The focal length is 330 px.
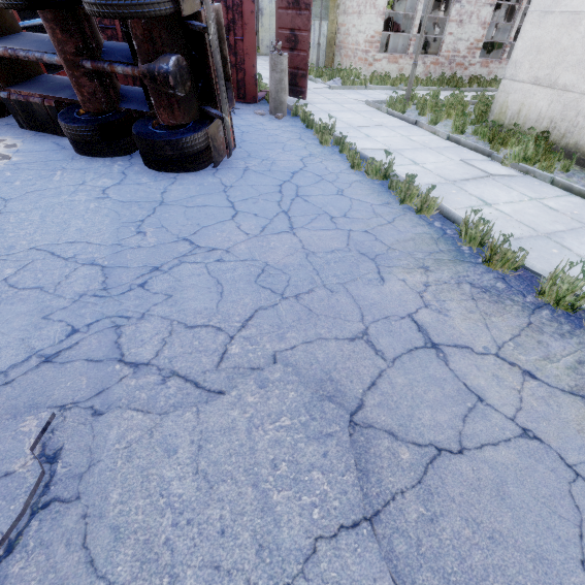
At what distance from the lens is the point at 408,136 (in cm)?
847

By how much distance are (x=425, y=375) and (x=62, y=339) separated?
2.96 metres

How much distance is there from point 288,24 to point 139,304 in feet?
36.4

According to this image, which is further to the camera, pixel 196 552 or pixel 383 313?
pixel 383 313

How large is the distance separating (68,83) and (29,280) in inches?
224

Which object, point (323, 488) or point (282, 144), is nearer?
point (323, 488)

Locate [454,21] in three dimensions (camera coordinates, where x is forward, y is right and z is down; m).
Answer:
(16.48, 8.12, -13.53)

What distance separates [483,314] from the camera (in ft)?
10.5

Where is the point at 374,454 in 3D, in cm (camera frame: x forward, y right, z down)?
(209, 53, 105)

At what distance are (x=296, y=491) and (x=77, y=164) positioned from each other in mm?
6326

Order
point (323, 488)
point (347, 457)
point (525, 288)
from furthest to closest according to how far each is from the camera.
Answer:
1. point (525, 288)
2. point (347, 457)
3. point (323, 488)

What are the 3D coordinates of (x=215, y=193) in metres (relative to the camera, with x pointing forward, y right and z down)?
(5.15, -1.18, -1.51)

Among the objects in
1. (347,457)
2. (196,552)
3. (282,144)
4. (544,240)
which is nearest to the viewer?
(196,552)

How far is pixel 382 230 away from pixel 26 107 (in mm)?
7382

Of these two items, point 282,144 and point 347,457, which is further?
point 282,144

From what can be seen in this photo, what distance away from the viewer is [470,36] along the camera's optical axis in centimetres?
1718

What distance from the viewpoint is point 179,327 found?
291 cm

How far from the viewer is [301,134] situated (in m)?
8.08

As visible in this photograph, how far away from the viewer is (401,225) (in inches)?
181

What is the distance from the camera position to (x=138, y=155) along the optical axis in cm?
633

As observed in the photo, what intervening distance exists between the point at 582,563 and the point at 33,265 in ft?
16.1

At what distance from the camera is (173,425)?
7.03 ft

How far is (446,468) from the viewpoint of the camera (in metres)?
2.03
